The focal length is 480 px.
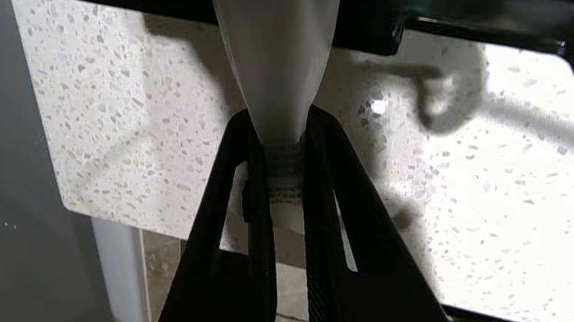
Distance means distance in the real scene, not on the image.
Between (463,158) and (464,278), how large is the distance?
0.262 ft

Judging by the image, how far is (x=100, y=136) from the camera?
0.753 ft

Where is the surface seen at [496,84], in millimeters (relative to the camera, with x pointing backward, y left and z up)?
(-179, -74, 27)

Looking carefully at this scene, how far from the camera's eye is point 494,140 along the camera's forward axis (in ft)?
0.64

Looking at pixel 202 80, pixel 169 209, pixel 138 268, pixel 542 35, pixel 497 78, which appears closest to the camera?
pixel 542 35

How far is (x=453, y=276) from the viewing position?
25.2 centimetres

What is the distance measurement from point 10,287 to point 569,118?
3.002 ft

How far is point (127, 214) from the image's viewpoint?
0.878ft

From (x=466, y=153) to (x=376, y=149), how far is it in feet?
0.11

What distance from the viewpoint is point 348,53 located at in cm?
18.0

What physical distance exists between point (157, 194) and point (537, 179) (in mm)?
175

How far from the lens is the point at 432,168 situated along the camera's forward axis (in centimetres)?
20.9

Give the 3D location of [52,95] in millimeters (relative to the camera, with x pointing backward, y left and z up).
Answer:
(-216, 109, 31)

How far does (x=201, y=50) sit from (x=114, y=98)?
5.2 cm

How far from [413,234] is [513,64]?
0.10 metres

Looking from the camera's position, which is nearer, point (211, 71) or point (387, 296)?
point (387, 296)

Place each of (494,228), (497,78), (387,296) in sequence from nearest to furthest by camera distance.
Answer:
(387,296) → (497,78) → (494,228)

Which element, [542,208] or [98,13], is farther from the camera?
[542,208]

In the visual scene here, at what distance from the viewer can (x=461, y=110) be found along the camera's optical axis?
188 mm

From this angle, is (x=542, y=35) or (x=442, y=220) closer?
(x=542, y=35)

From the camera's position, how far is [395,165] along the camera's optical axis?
211 mm

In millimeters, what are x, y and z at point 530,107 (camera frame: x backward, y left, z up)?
(-183, -87, 19)

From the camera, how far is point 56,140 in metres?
0.24
